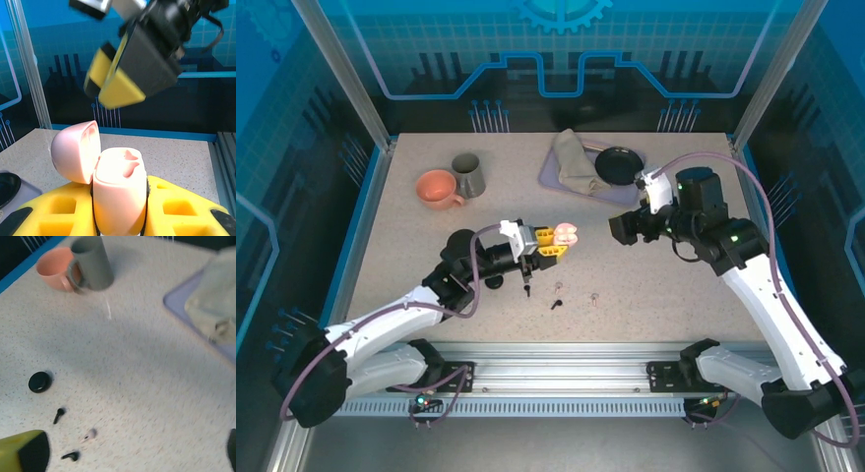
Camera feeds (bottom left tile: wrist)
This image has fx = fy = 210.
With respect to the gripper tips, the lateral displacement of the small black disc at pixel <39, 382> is 21.0cm to the left.
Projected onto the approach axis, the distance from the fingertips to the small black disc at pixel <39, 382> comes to 30.9cm.
